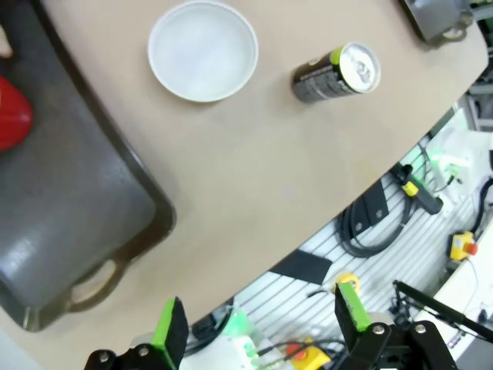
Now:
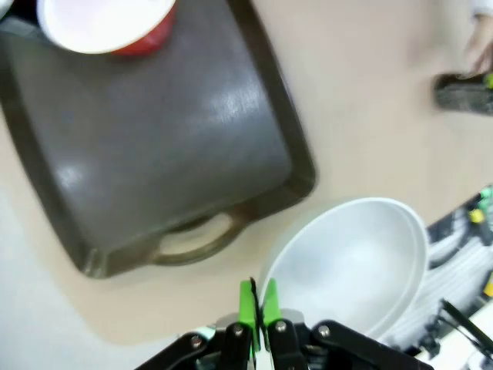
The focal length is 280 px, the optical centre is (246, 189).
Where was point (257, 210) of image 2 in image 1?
[133, 252]
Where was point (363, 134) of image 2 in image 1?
[218, 156]
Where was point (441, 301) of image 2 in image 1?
[395, 283]
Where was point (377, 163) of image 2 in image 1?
[244, 179]
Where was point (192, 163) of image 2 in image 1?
[73, 223]
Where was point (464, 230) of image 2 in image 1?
[402, 206]
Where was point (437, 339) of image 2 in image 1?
[409, 319]
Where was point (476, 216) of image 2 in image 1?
[411, 189]
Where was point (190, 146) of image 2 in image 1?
[67, 209]
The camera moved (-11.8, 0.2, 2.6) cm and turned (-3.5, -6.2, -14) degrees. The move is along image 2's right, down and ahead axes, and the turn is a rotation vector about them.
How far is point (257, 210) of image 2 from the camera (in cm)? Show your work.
In image 1: (133, 252)
Lens distortion: too large to triangulate
Depth by eye ≈ 28.5 cm
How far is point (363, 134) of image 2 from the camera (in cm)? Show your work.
In image 1: (218, 156)
Lens distortion: too large to triangulate
Depth by eye ≈ 29.6 cm
